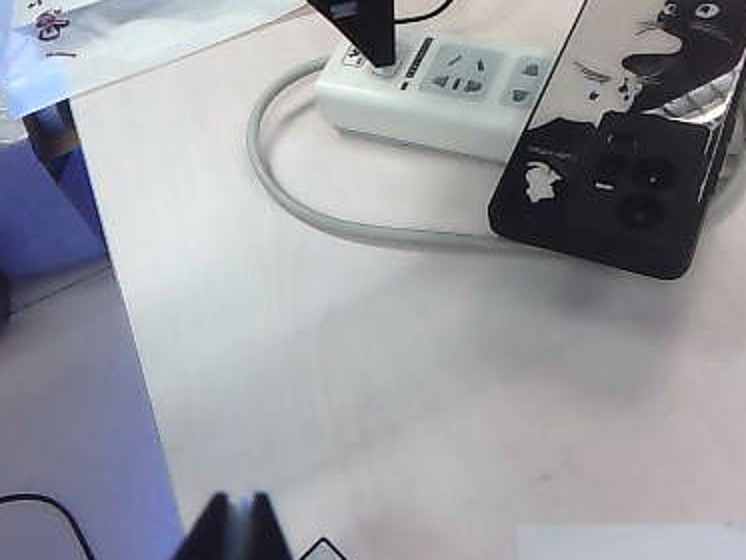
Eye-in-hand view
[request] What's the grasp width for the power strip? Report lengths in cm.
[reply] 6.0cm
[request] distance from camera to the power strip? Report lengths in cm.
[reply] 44.2cm
